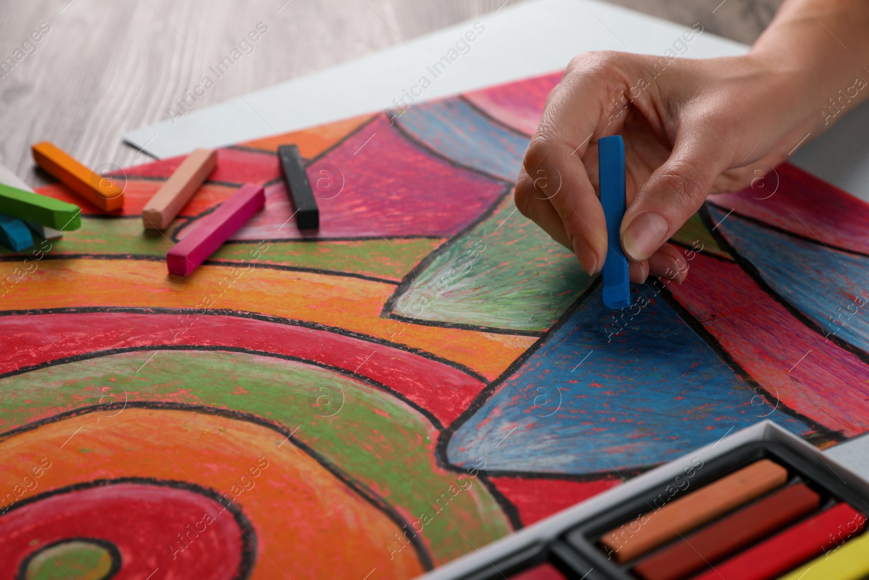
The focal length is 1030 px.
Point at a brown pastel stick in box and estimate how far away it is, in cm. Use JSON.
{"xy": [693, 510], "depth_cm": 31.6}
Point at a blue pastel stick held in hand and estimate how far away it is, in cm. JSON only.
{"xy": [614, 220], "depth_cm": 40.3}
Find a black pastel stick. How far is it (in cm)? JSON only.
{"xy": [299, 188], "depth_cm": 46.3}
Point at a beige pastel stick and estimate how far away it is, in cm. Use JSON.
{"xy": [178, 188], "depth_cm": 45.6}
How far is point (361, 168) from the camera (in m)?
0.488
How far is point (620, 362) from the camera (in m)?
0.384
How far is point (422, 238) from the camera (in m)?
0.446
